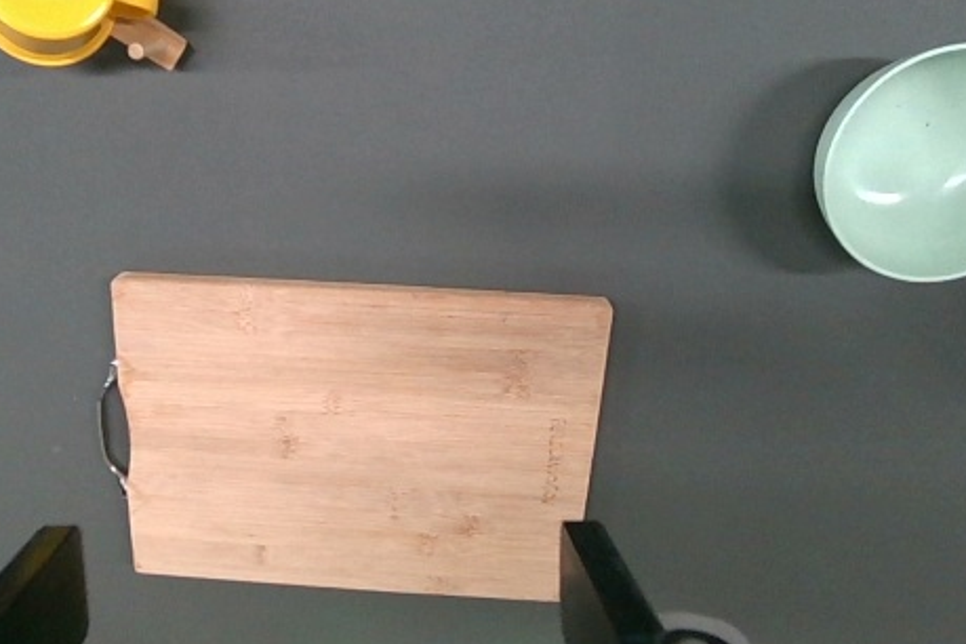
1. would 23 centimeters of forward travel leave the gripper short of the cutting board at 360,430
yes
